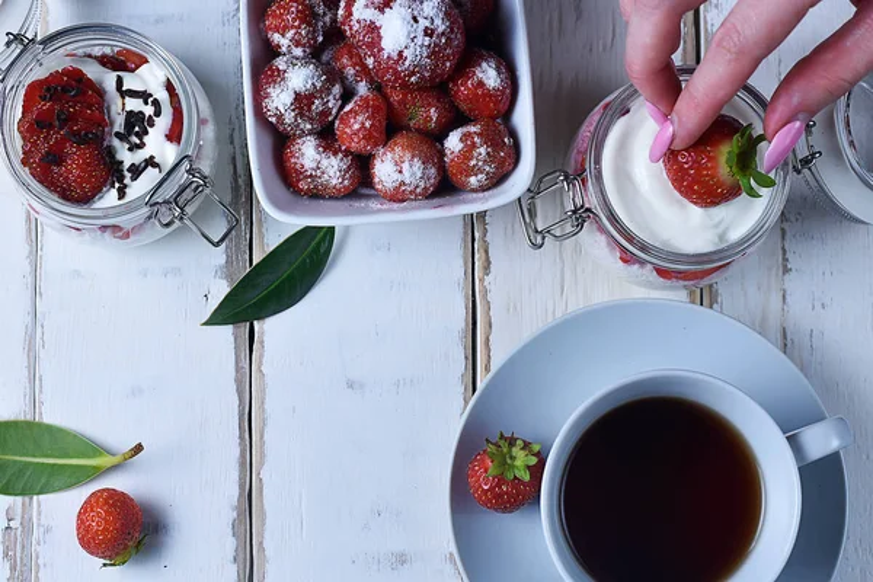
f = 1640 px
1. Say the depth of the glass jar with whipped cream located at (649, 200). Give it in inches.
24.8 inches
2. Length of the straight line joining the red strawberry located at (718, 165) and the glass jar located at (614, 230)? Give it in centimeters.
4.8 centimeters
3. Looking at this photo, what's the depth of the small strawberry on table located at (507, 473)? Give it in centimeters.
64.0 centimeters
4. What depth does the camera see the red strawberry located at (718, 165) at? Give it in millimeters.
606 millimeters
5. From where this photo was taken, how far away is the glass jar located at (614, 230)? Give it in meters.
0.627 meters
